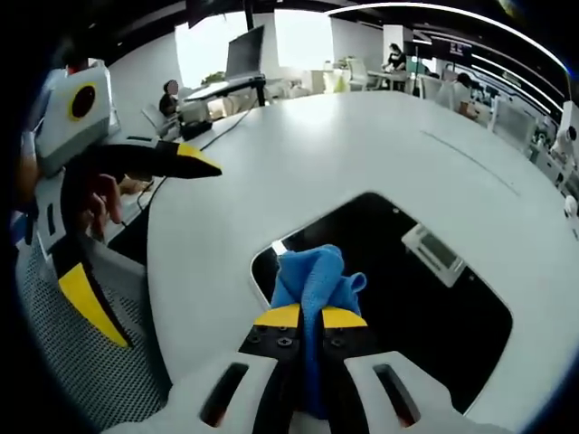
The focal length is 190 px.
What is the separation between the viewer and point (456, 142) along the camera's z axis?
1.063ft

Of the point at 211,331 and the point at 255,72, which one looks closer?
the point at 211,331

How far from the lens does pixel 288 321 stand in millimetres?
84

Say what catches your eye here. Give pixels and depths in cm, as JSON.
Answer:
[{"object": "blue cleaning cloth", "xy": [310, 277], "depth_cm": 11.3}]

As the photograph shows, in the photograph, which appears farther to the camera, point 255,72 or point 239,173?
point 255,72

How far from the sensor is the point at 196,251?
17.3 cm

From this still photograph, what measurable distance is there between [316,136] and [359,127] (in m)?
0.109

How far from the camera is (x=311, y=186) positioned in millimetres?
226

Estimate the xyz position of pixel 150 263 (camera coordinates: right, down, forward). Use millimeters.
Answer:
(-175, 49, 166)

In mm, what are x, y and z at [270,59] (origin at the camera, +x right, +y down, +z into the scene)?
(-751, -3964, 3356)

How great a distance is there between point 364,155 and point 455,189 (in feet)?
0.498

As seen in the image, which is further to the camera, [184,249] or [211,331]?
[184,249]

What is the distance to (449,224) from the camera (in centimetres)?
16.8

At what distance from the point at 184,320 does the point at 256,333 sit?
0.332 ft

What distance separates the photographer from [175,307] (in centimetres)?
13.2

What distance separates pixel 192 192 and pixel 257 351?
0.834 feet

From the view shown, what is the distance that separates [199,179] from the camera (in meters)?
0.269

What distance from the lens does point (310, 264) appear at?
4.74 inches
